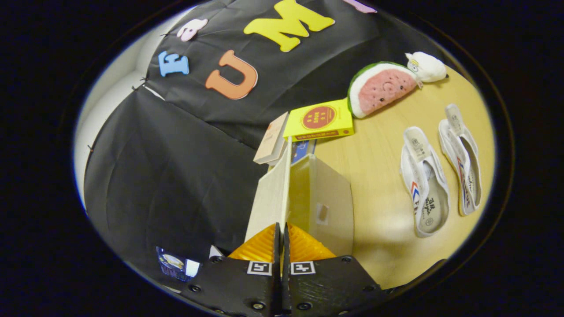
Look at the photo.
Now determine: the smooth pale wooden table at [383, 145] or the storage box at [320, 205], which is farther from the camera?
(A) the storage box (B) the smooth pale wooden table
(B) the smooth pale wooden table
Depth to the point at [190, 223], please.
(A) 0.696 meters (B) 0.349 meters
(A) 0.696 meters
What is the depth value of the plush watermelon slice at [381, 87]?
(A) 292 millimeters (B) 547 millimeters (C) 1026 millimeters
(A) 292 millimeters
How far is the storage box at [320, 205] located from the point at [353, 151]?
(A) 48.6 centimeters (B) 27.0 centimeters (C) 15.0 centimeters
(B) 27.0 centimeters
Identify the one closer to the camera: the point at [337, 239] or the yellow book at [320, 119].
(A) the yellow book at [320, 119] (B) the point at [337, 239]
(B) the point at [337, 239]
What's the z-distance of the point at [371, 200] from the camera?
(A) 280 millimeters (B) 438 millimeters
(A) 280 millimeters
